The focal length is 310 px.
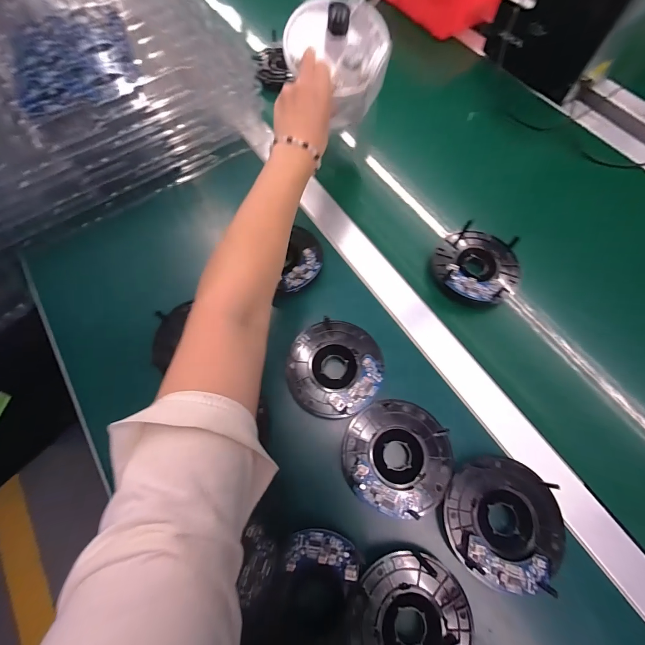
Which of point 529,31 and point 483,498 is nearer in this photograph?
point 483,498

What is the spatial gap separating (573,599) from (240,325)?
1.301 ft

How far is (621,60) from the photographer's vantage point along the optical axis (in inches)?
35.81

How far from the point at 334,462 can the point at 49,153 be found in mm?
451

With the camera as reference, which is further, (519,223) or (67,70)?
(519,223)

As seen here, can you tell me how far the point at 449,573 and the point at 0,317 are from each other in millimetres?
636

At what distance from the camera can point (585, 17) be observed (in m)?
0.417

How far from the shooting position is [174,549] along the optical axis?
5.17 inches

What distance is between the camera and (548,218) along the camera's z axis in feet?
2.131

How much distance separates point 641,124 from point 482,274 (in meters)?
0.380

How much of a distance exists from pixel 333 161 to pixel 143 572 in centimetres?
52.3

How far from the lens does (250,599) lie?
250mm

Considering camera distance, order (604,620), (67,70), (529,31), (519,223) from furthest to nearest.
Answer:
(519,223)
(529,31)
(67,70)
(604,620)

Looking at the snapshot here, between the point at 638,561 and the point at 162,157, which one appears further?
the point at 162,157

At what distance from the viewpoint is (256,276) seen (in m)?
0.242

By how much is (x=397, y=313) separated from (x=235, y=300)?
21.2 cm

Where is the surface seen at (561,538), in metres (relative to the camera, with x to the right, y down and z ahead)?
(0.211, 0.190, 0.273)

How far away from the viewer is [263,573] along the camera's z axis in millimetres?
257

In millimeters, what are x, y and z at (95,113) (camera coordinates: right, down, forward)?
(-263, -242, 359)

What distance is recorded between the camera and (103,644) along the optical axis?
0.117 metres

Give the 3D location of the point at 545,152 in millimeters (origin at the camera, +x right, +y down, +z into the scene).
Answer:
(392, -299, 545)

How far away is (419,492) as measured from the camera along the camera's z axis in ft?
0.937

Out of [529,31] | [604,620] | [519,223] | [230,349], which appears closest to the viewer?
[230,349]
